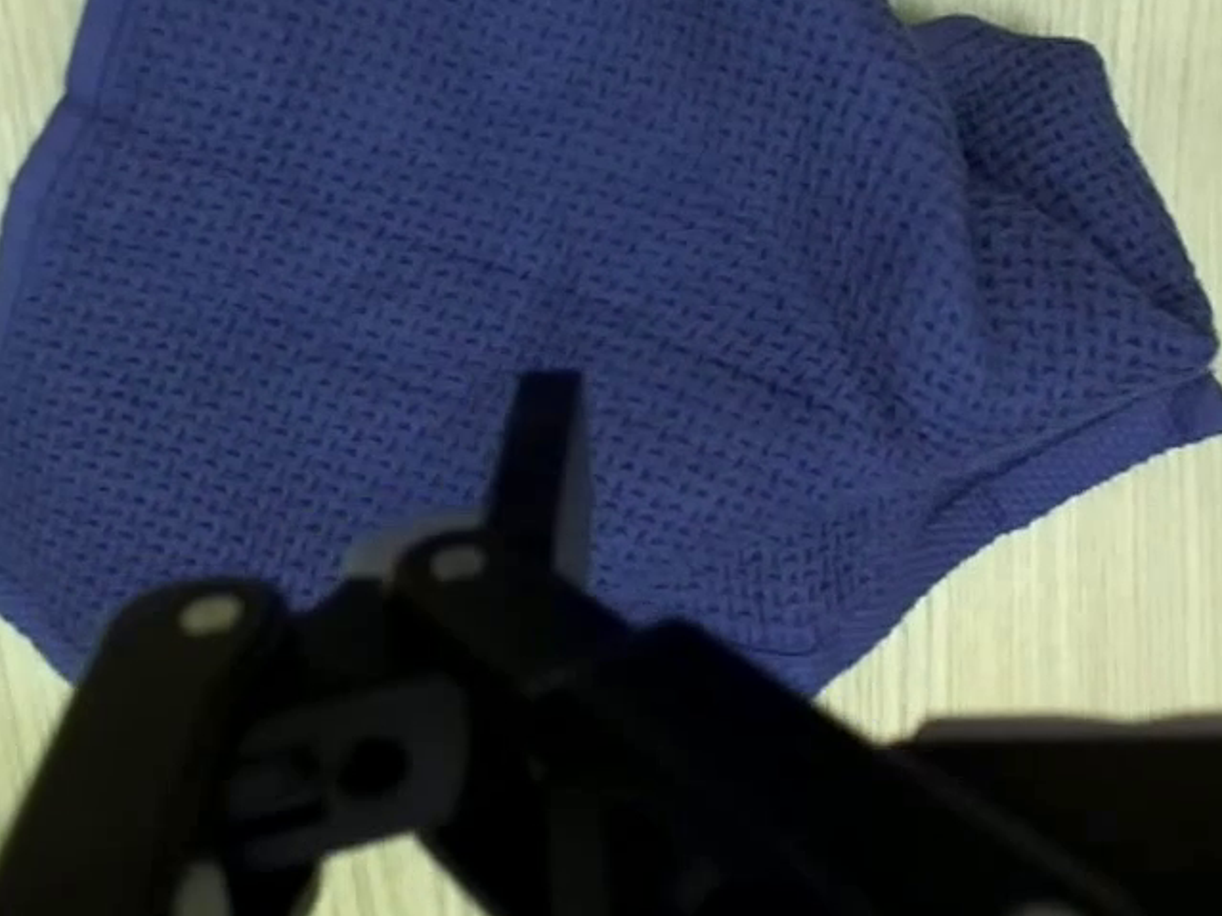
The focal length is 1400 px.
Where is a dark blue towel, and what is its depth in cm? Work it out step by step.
Location: (505, 115)
Edge pixels: (48, 123), (1130, 148)
Span in the image = √((1130 − 48)² + (148 − 123)²) = 1082 px
Actual span ≈ 21.7 cm
Depth = focal length × actual span / span in the image = 1400 × 21.7 / 1082 = 28.1 cm
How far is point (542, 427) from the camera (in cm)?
13.8
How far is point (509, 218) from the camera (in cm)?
28.1
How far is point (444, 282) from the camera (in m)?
0.280
